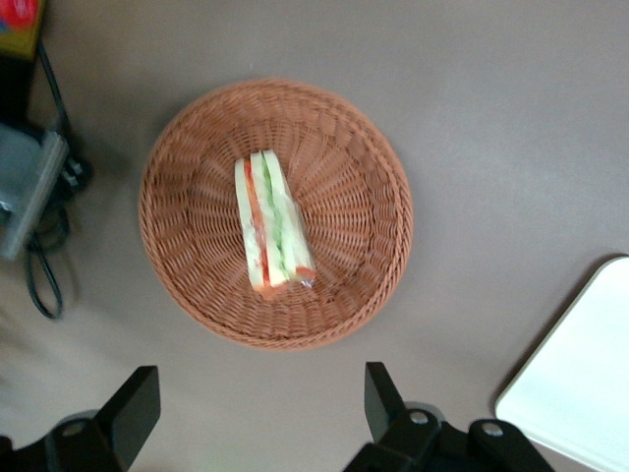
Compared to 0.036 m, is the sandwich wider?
Yes
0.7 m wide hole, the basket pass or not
Yes
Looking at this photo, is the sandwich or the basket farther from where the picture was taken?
The basket
